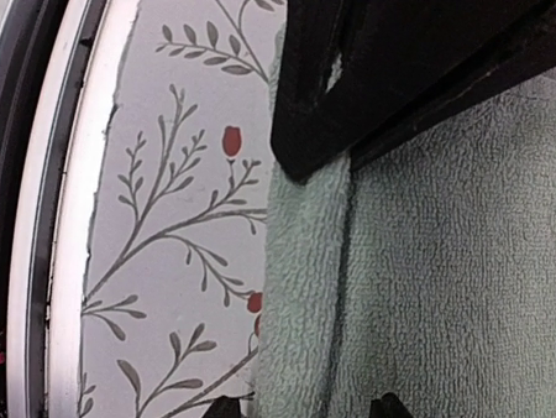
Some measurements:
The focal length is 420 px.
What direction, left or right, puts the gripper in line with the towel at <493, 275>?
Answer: Relative to the end effector, the towel at <493, 275> falls on the right.
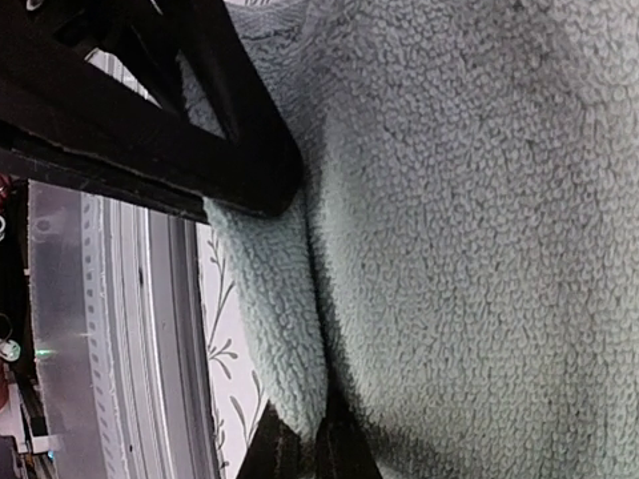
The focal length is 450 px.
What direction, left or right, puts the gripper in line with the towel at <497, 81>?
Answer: Relative to the end effector, the towel at <497, 81> falls on the right.
